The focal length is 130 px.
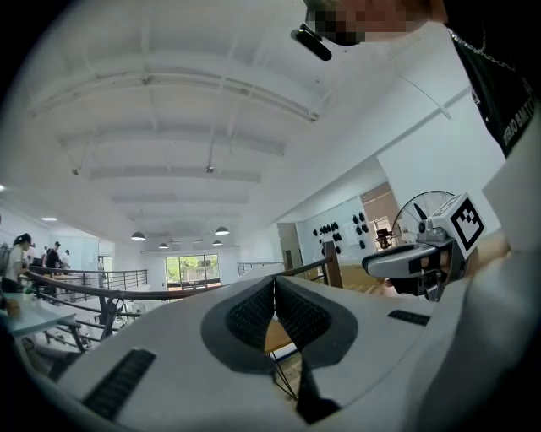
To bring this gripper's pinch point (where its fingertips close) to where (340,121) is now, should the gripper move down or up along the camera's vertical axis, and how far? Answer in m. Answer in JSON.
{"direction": "up", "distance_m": 1.510}

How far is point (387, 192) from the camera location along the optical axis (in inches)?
195.64

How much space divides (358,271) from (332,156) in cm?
278.6

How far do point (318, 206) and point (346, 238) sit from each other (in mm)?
1308

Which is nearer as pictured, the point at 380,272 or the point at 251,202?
the point at 380,272

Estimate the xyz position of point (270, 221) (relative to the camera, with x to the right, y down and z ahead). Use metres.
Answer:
(-0.034, 0.176, 3.659)

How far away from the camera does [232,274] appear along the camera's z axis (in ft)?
20.688

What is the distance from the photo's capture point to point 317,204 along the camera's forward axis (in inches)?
140.32

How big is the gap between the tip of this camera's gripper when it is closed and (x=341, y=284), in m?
2.339

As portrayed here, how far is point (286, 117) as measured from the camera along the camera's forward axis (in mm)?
2130

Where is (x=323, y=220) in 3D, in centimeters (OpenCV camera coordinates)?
(179.9, 18.5, 431.4)

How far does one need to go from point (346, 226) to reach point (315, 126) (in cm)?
287.0

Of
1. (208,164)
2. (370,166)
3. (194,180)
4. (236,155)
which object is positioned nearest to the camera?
(370,166)

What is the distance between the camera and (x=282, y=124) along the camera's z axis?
7.484 feet

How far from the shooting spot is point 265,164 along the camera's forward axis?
11.586 ft

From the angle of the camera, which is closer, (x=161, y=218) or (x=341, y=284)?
(x=341, y=284)

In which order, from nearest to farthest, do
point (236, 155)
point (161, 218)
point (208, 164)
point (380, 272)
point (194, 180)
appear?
point (380, 272) → point (208, 164) → point (236, 155) → point (194, 180) → point (161, 218)

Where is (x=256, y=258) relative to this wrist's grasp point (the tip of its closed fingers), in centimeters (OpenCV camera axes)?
(-65.1, 174.1, 500.1)

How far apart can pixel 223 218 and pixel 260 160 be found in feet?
13.034

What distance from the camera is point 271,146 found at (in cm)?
282.3

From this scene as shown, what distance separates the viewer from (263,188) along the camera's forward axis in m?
3.936

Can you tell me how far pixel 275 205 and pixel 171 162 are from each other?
9.716ft

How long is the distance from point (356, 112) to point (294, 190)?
180.4 centimetres

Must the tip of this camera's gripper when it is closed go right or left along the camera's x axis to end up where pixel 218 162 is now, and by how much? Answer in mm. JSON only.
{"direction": "left", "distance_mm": 1420}

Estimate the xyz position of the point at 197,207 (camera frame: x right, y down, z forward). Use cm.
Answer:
(-314.3, -31.4, 493.5)

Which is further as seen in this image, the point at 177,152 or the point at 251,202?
the point at 251,202

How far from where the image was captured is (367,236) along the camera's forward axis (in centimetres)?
297.1
